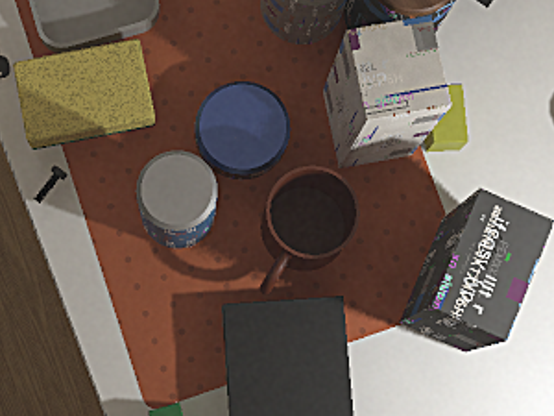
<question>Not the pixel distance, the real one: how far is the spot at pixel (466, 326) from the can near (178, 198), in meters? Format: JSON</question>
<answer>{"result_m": 0.250}</answer>
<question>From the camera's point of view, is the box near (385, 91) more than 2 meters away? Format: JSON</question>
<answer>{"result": false}</answer>
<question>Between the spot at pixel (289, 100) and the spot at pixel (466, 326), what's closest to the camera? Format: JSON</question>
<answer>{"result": "spot at pixel (466, 326)"}</answer>
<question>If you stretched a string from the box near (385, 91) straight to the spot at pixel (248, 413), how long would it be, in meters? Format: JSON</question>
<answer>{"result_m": 0.307}</answer>
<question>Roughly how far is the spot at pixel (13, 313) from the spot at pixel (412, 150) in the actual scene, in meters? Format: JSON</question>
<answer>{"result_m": 0.909}</answer>
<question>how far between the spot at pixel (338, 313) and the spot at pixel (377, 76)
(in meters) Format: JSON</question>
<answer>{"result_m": 0.234}</answer>
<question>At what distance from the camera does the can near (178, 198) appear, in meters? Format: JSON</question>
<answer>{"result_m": 1.101}</answer>
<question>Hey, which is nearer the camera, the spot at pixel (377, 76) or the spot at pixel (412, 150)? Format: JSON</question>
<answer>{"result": "spot at pixel (377, 76)"}</answer>
